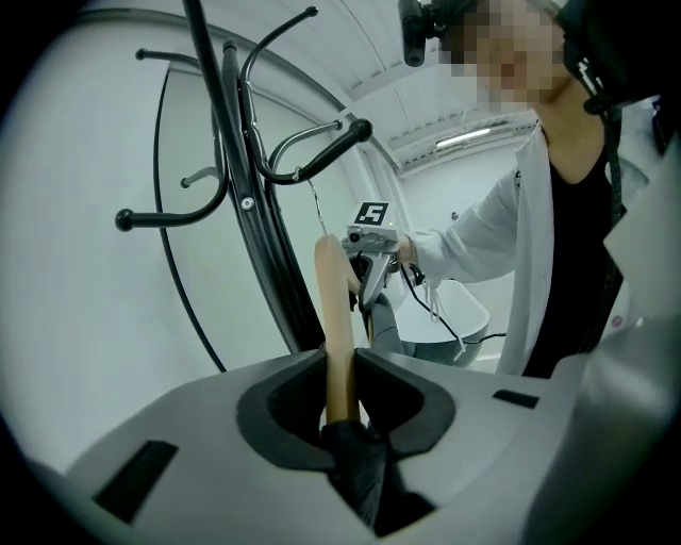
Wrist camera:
From where the picture was taken, point (426, 223) is about 4.1 m away.
Relative to the camera, point (372, 276) sits at a depth of 0.2 m.
The distance from point (434, 218) to point (372, 276) is 4.8 m.
